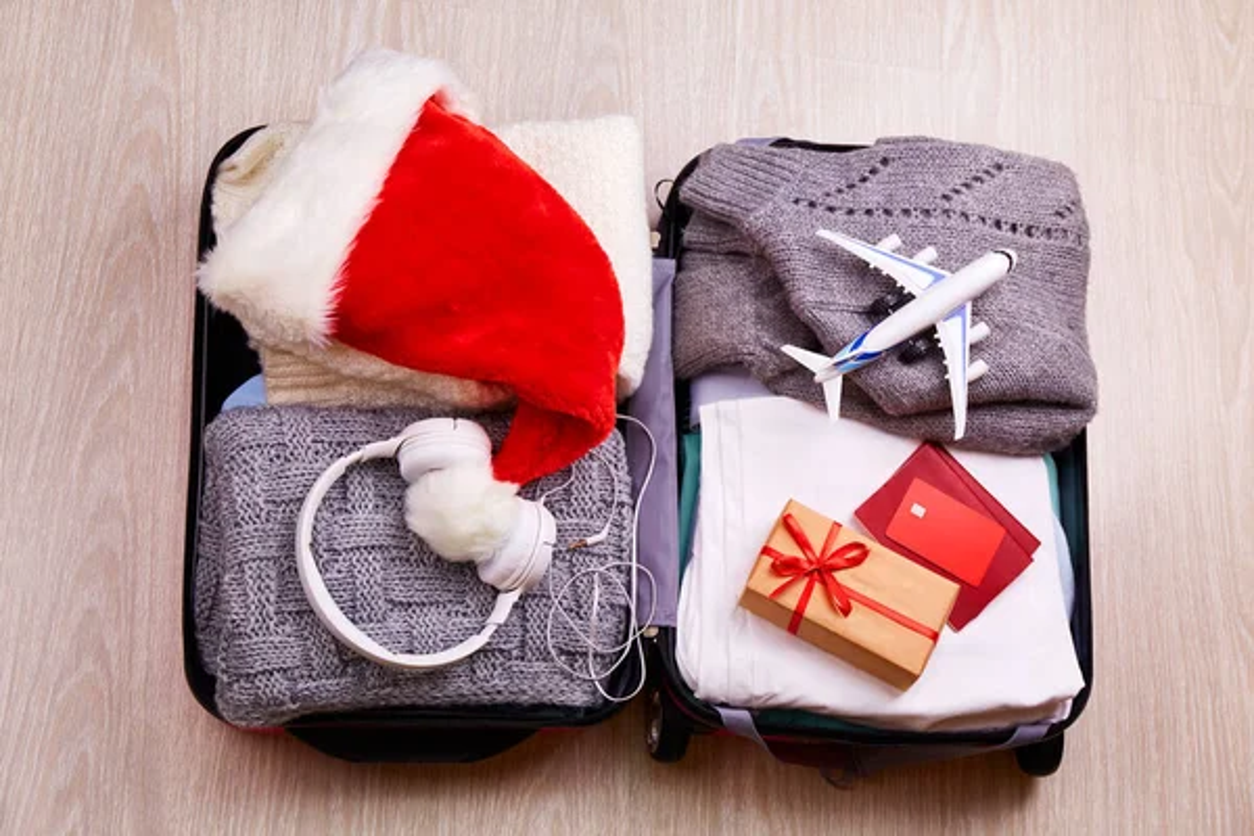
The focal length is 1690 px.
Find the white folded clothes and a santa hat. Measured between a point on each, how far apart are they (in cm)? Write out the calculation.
White folded clothes: pixel (832, 485), depth ≈ 137.0 cm
Santa hat: pixel (431, 260), depth ≈ 127.5 cm
Difference in the image plane ≈ 35.9 cm
Depth difference = 137.0 - 127.5 = 9.5 cm
Distance = √(difference in the image plane² + depth difference²) = √(35.9² + 9.5²) = 37.1 cm
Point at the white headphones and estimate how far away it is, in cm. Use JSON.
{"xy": [492, 561], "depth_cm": 129.3}
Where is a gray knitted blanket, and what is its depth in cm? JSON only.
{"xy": [379, 575], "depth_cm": 130.8}
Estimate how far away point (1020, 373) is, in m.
1.351
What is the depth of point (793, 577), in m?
1.312
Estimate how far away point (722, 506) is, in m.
1.376
